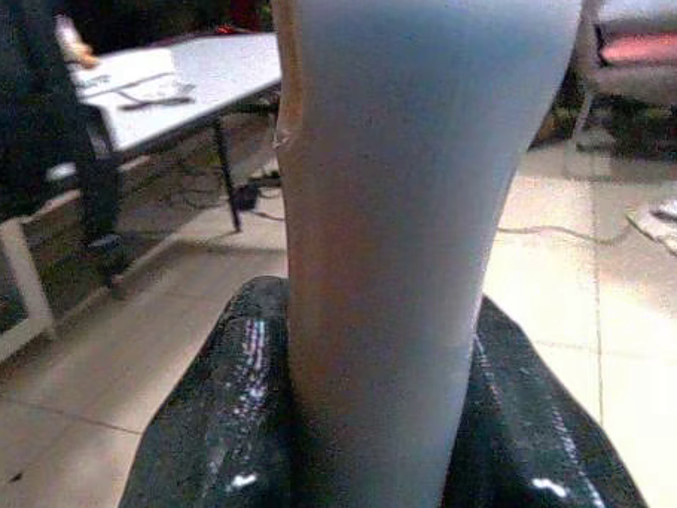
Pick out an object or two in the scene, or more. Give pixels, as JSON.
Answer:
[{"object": "broom", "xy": [405, 189]}]

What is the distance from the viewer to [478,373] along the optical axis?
68 mm

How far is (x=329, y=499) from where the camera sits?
67mm

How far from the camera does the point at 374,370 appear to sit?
2.28 inches

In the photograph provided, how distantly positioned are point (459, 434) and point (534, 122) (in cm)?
3.4

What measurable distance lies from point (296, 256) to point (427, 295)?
13mm

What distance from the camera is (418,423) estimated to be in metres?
0.061

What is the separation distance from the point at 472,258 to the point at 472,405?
18mm

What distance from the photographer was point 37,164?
57.2 cm

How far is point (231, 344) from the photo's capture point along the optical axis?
0.071m

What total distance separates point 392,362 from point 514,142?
0.025 m

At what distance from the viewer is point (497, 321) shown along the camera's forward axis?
8.0 centimetres

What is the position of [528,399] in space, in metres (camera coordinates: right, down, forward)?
(0.020, 0.015, 0.065)

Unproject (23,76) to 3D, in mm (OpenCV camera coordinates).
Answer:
(-283, -159, 523)

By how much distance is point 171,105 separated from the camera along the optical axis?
0.937 metres
